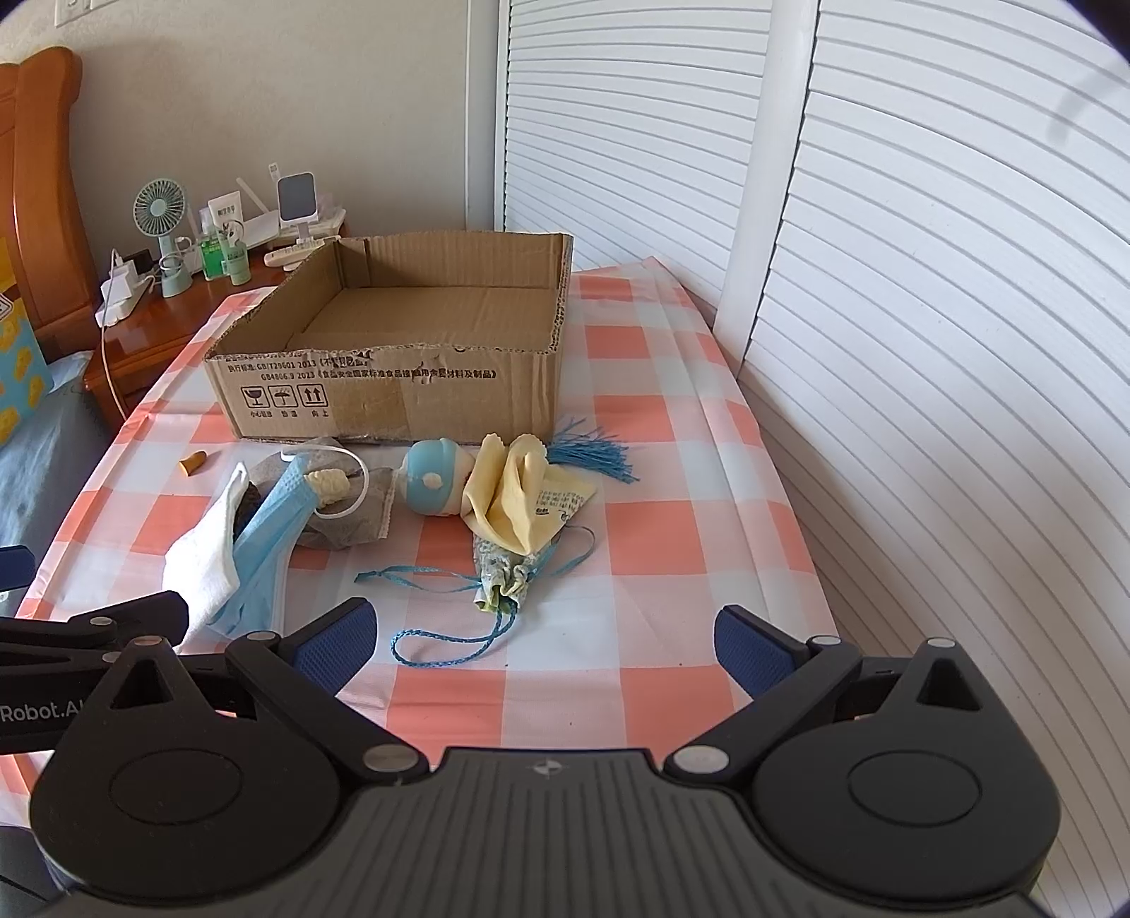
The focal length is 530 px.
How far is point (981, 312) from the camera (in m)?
0.245
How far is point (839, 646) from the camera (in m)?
0.083
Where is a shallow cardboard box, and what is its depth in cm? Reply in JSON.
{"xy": [480, 364], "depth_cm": 31.3}
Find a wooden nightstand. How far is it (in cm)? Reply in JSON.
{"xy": [143, 342], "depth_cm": 59.8}
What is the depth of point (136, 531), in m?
0.299
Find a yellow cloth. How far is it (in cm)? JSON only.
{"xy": [520, 498], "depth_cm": 27.4}
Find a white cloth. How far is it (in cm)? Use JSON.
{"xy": [198, 562], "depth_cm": 22.8}
